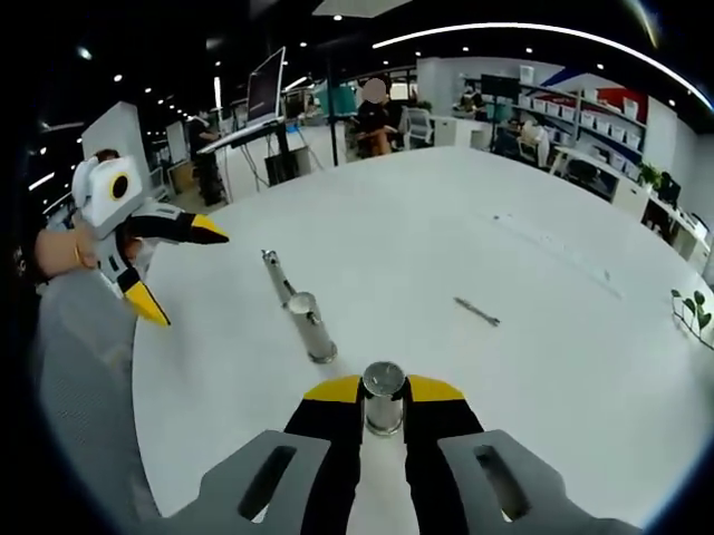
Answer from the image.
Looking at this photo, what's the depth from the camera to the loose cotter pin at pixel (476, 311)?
21.4 cm from the camera.
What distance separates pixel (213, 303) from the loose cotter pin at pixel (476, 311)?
Around 29.7 cm.
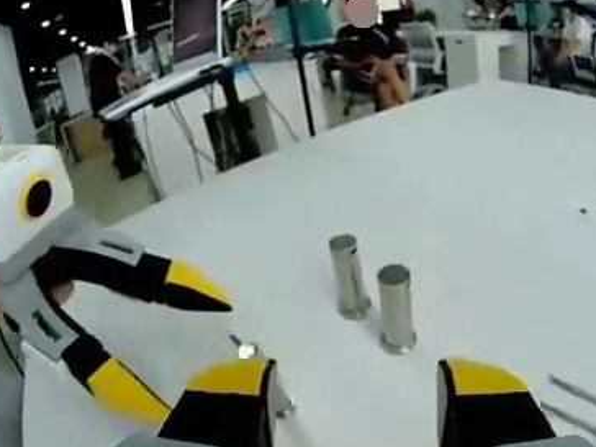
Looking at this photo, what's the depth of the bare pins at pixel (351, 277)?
23.8 cm from the camera.
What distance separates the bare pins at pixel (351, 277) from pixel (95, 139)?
Around 489.9 cm.
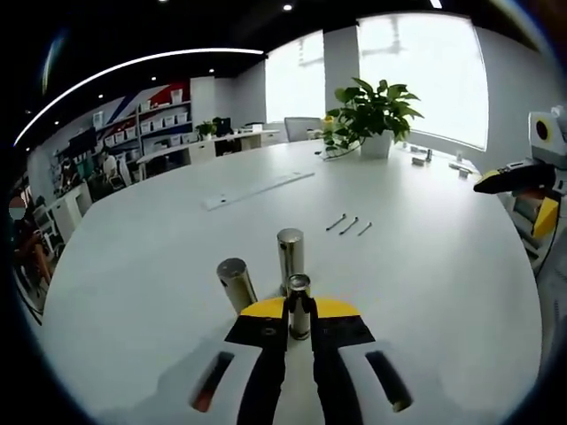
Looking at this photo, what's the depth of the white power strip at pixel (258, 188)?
41.5 cm from the camera.
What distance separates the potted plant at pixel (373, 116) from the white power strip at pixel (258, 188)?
Around 55.3 cm.
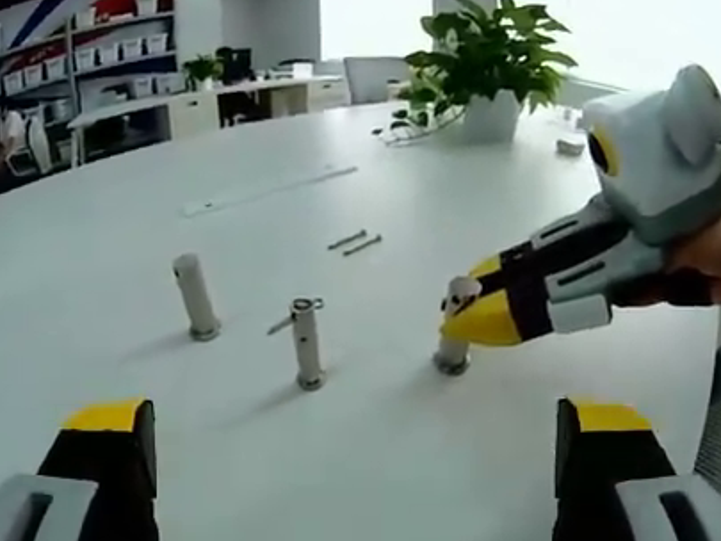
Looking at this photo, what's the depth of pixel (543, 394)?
21.9 cm from the camera.
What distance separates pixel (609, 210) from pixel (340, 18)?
Around 439.6 cm.
